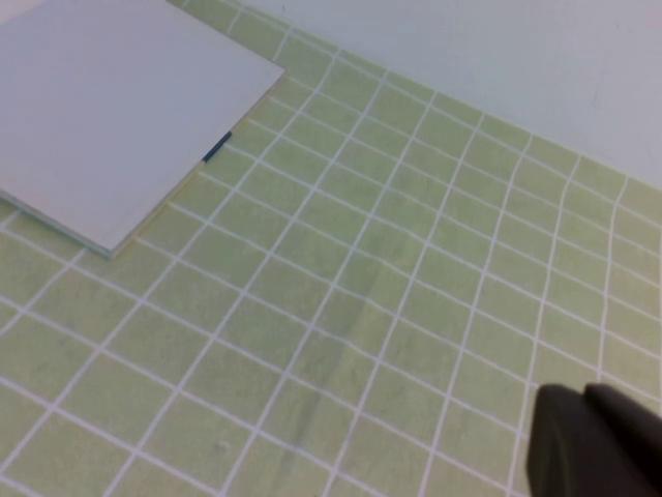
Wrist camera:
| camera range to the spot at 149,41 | 20.8 inches |
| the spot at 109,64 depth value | 19.5 inches |
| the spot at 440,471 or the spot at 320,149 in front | The spot at 440,471 |
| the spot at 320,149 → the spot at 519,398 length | 9.7 inches |
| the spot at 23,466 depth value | 11.8 inches |
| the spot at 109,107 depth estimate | 18.4 inches |
